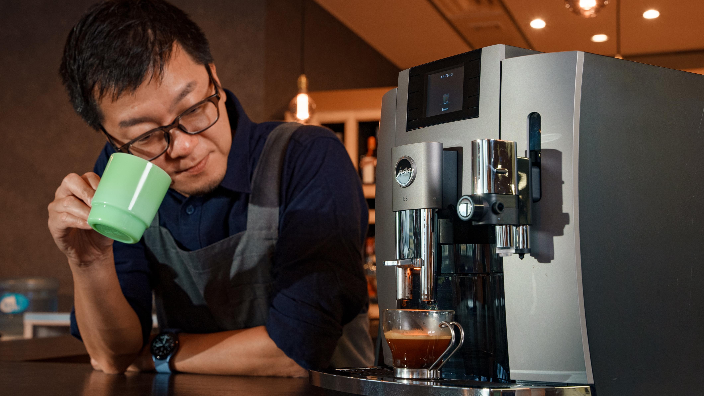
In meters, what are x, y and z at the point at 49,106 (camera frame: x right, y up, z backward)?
(-1.70, 0.51, -3.42)

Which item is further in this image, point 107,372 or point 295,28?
point 295,28

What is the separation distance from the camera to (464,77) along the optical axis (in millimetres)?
671

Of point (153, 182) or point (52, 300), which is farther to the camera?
point (52, 300)

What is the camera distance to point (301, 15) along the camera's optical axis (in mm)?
3650

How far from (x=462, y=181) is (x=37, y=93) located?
3397mm

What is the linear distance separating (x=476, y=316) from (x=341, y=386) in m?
0.16

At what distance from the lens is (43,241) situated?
340cm

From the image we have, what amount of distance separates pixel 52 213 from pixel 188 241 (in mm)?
288

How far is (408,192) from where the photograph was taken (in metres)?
0.62

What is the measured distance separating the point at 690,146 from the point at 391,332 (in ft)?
1.23

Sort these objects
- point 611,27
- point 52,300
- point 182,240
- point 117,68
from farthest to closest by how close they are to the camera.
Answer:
1. point 611,27
2. point 52,300
3. point 182,240
4. point 117,68

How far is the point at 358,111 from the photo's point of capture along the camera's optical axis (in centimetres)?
354

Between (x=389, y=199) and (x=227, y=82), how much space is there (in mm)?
2711

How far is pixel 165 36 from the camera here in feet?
3.31

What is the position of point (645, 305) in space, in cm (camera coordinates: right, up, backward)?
(29, -11, -60)

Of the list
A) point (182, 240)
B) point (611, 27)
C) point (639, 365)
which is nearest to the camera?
point (639, 365)

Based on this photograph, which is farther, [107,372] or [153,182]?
[107,372]

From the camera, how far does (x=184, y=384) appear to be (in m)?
0.85

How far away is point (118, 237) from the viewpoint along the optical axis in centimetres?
79

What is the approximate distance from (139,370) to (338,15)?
3.35 meters

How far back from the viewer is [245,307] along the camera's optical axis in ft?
3.75

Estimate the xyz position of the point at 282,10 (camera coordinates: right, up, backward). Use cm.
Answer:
(-39, 105, -343)
